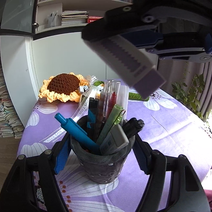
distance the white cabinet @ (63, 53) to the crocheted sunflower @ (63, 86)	0.396 m
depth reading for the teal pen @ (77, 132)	0.088 m
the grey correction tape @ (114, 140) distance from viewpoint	0.077 m
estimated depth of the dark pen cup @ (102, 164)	0.077 m
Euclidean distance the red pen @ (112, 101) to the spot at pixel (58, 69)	0.651 m
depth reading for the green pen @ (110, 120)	0.097 m
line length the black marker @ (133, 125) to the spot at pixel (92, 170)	0.065 m
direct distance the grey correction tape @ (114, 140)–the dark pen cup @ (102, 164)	0.026 m
